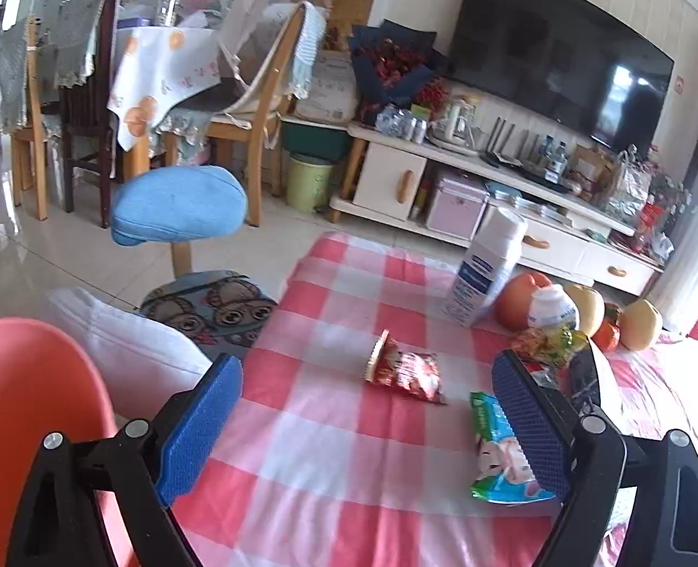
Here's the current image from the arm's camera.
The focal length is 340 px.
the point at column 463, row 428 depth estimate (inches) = 10.1
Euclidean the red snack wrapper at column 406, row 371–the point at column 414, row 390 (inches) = 0.8
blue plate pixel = no blue plate visible
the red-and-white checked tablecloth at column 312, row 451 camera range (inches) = 8.6
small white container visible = yes
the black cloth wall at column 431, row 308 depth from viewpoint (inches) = not in this picture
